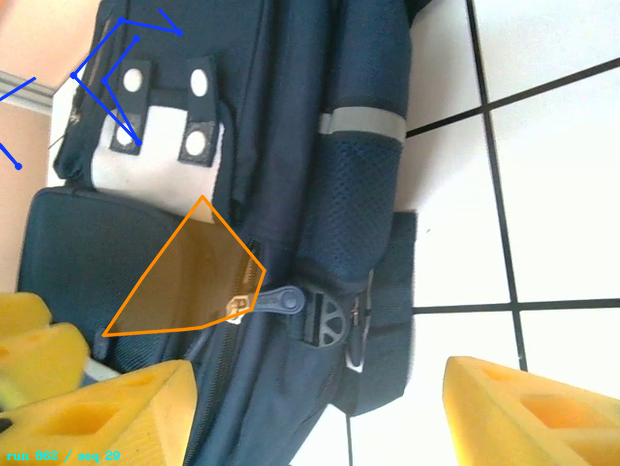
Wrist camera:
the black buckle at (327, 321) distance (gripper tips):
86 mm
